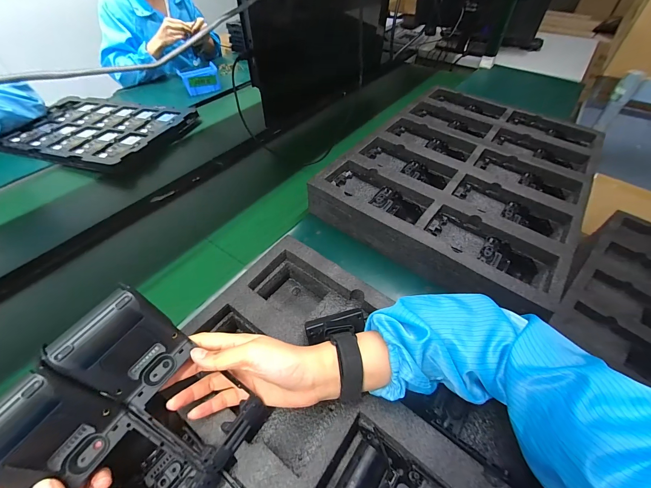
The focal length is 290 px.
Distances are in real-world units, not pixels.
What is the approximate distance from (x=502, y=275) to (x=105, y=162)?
87.4cm

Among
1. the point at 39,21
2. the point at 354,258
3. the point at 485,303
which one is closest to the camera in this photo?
the point at 485,303

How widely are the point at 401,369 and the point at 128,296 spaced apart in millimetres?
257

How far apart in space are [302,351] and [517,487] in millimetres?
249

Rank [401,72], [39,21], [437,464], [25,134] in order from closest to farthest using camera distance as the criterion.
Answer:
[437,464] < [25,134] < [401,72] < [39,21]

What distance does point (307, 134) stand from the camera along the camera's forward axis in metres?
0.863

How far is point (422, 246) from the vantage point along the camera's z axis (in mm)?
472

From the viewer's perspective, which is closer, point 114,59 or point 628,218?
point 628,218

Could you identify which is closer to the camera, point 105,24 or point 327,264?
point 327,264

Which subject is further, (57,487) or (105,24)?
(105,24)

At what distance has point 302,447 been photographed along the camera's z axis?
31.0cm

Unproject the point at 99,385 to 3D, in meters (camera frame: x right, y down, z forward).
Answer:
(-0.185, 0.116, 0.240)

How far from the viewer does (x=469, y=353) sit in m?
0.294

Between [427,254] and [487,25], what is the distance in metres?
1.229

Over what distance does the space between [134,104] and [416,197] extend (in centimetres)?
94.8

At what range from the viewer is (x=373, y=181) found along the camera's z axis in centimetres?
58.6

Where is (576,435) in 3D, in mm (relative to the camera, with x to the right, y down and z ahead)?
(186, 142, 218)

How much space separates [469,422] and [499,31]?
1337 mm

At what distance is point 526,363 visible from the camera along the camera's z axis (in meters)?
0.280

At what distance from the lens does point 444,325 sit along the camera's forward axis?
0.314 metres

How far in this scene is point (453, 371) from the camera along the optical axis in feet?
0.965

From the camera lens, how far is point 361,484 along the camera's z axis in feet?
1.053

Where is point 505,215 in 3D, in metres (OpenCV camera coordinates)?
(0.330, -0.051, 0.539)
